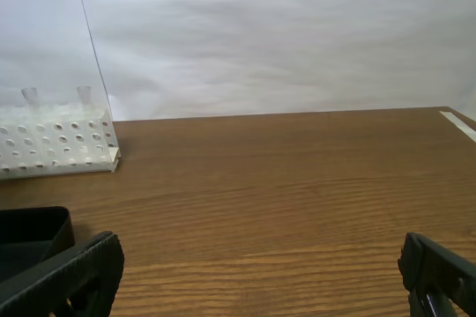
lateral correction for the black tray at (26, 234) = Left.
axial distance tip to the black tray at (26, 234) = 6.4 inches.
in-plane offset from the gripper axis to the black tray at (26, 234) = 10.3 inches to the left, then 5.8 inches down.
